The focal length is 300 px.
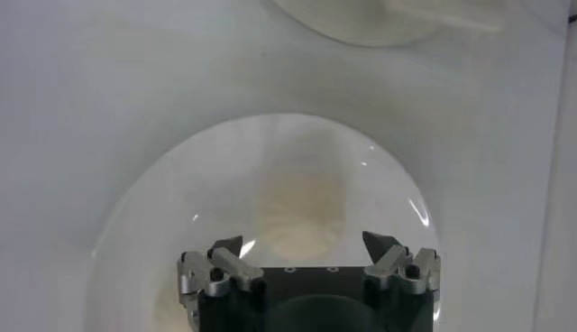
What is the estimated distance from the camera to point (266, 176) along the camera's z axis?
0.857 ft

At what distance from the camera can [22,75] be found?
222 mm

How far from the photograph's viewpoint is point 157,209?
23.4 centimetres

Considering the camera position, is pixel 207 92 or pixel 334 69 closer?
pixel 207 92

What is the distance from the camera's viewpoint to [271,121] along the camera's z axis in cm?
24.8

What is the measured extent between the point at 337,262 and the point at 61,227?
233mm

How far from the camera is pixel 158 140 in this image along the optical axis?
24.6 centimetres

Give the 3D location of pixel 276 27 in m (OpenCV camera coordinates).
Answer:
(-0.013, -0.132, 0.273)

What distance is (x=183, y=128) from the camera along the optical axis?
0.825 ft

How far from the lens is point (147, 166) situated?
0.800 feet

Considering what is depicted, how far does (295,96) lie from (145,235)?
6.84 inches

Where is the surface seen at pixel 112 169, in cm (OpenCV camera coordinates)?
(-14.4, -0.2, 23.7)

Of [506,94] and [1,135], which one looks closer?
[1,135]

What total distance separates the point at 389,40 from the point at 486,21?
0.133 meters

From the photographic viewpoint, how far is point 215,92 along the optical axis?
258 mm

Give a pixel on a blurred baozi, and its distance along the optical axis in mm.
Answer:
(301,212), 272 mm

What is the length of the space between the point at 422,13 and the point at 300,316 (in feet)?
1.060

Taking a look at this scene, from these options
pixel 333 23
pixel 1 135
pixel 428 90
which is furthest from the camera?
pixel 428 90
